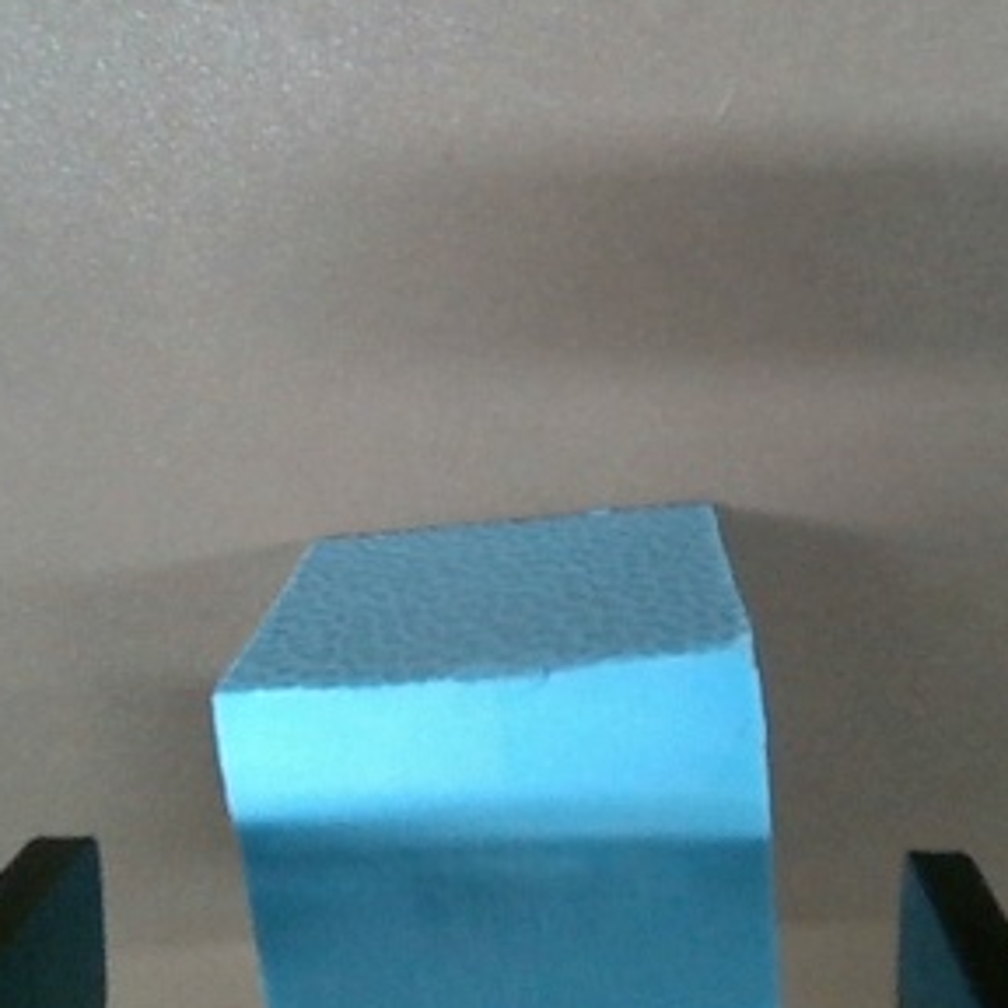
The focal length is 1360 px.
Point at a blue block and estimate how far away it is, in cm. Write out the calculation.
Pixel: (495, 726)
Endpoints: (245, 865), (768, 819)
Span in the image = sqrt((768 - 245)**2 + (865 - 819)**2) = 525 px
Actual span ~ 5.2 cm
Distance = focal length * actual span / span in the image = 1360 * 5.2 / 525 = 13.5 cm
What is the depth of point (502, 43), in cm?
18.6
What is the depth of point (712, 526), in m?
0.184
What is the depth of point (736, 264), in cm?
19.1
